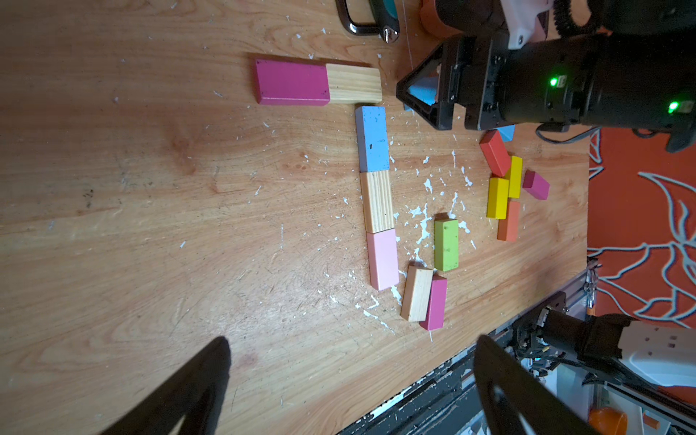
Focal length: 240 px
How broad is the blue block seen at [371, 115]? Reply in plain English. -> From the image, the width of the blue block seen at [371, 115] is estimated at 31 millimetres.
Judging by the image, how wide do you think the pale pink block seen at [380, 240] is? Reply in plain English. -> A grasp on the pale pink block seen at [380, 240] requires a jaw opening of about 32 millimetres.
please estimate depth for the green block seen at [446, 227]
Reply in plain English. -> Looking through the camera, the green block seen at [446, 227] is about 310 millimetres away.
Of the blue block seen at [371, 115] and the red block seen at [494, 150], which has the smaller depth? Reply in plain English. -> Between the blue block seen at [371, 115] and the red block seen at [494, 150], the one more in the foreground is the blue block.
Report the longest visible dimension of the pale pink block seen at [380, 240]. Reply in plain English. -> Along its longest axis, the pale pink block seen at [380, 240] measures 59 millimetres.
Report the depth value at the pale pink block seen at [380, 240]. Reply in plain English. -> The range from the camera to the pale pink block seen at [380, 240] is 260 millimetres.
